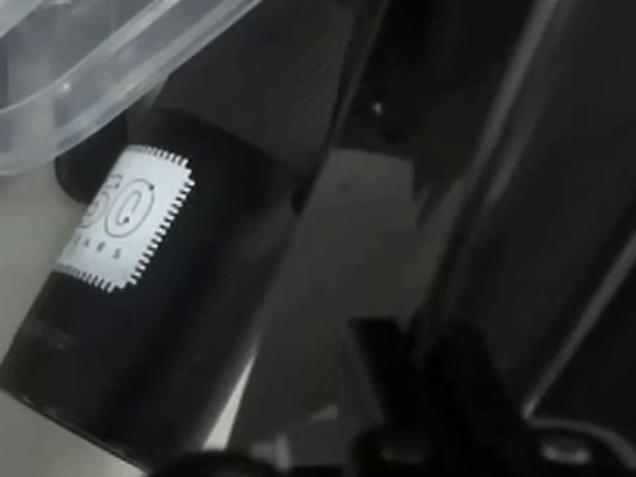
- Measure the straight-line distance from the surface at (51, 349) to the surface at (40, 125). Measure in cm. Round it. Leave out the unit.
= 8
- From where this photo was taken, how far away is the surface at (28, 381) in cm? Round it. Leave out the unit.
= 37
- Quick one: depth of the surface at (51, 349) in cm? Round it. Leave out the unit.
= 37
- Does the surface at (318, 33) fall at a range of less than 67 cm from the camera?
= Yes.
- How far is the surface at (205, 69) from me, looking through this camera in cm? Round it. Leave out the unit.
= 40
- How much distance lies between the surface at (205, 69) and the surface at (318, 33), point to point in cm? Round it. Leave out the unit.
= 4
